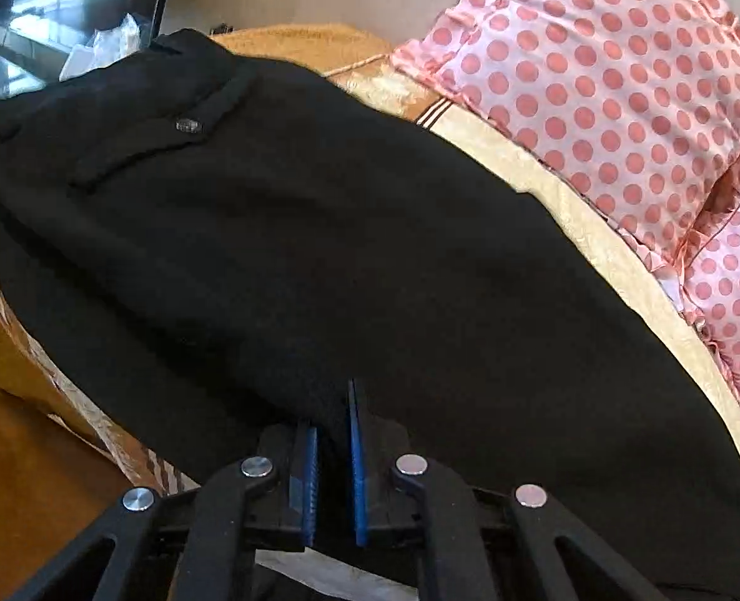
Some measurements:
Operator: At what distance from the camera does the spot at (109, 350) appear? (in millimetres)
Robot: 103mm.
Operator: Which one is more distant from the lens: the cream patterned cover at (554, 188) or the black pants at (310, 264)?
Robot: The cream patterned cover.
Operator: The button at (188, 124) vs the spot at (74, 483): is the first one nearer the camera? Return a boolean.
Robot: True
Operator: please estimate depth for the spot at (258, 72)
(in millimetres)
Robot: 216mm.
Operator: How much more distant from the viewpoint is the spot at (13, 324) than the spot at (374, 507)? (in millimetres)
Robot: 52mm.
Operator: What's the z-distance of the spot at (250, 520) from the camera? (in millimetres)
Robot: 60mm.
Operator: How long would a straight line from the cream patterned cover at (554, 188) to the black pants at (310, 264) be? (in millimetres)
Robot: 364mm.
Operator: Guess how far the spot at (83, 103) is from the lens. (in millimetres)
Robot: 134mm.
